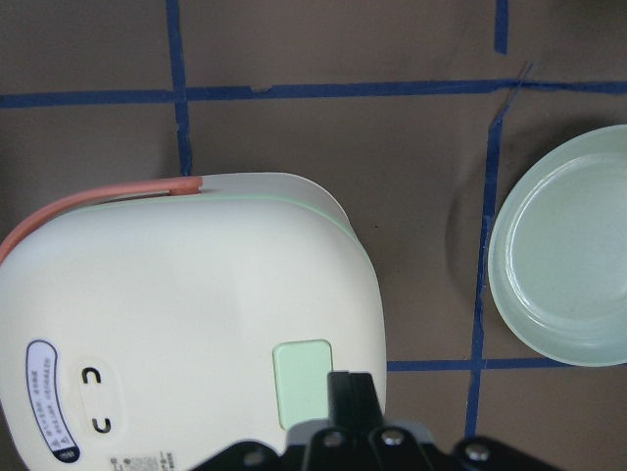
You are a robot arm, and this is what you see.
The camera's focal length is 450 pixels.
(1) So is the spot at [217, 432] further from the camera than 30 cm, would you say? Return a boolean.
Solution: False
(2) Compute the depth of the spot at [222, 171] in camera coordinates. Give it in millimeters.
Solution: Approx. 364 mm
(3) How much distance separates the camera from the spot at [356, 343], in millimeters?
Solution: Approx. 206 mm
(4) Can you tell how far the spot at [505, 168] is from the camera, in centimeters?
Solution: Approx. 36.5 cm
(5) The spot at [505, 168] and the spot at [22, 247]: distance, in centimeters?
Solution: Approx. 33.1 cm
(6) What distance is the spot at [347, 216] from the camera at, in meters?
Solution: Approx. 0.374 m
